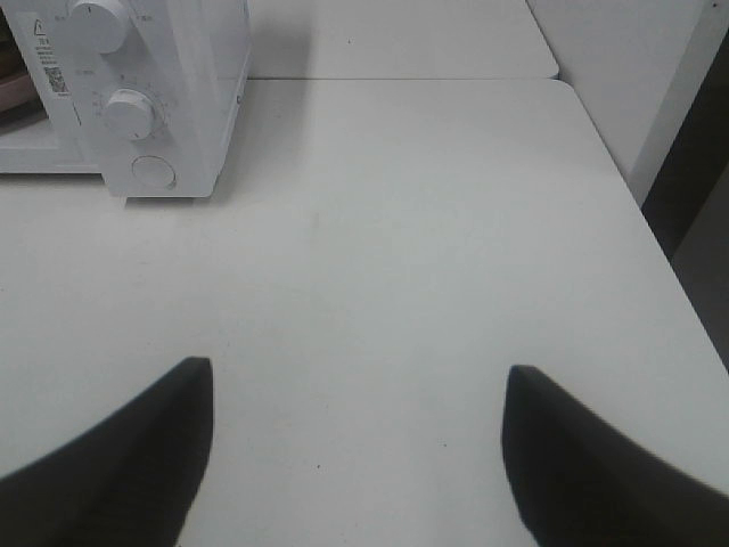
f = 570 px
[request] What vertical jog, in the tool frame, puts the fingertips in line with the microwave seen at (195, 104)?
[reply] Up by 19 millimetres.
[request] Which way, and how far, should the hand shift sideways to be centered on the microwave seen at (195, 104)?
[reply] Left by 131 millimetres.
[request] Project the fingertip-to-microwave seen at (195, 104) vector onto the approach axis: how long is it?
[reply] 383 millimetres.
